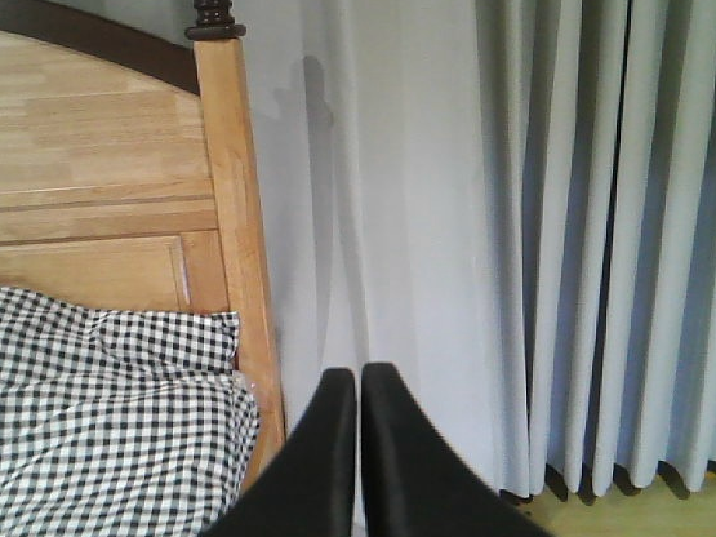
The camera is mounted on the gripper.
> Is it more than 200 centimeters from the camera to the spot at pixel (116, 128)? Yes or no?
No.
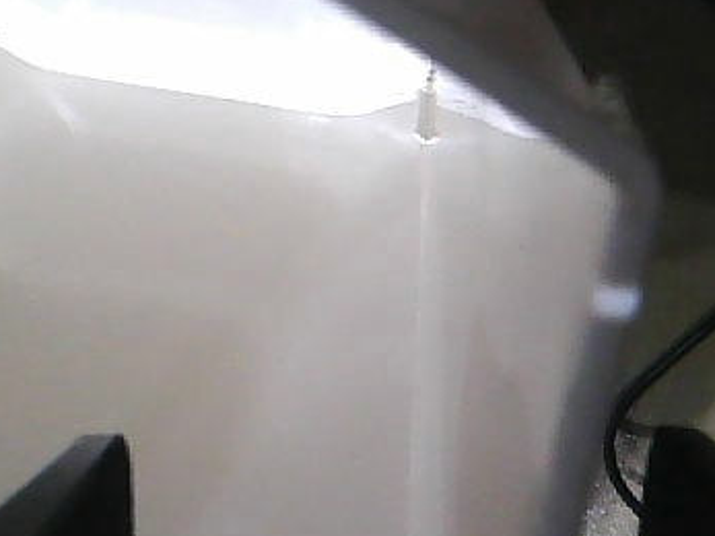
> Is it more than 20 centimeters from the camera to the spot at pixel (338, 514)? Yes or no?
Yes.
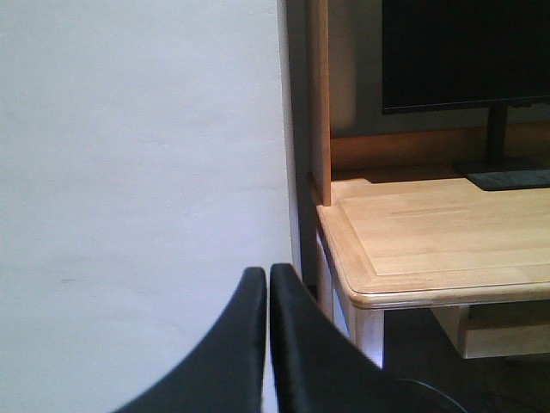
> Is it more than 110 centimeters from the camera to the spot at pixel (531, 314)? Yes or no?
No.
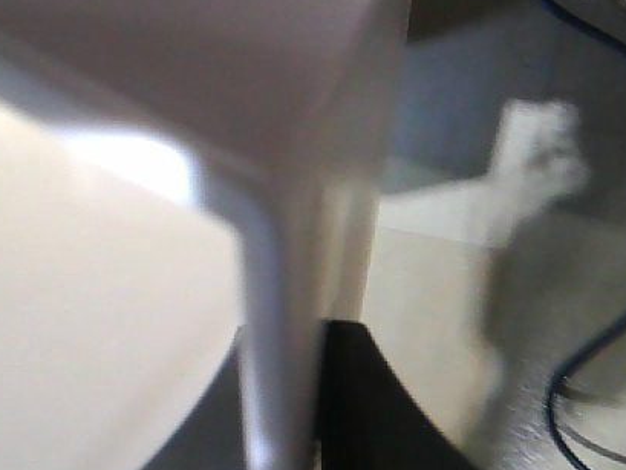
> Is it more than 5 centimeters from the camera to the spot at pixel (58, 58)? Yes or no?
Yes.
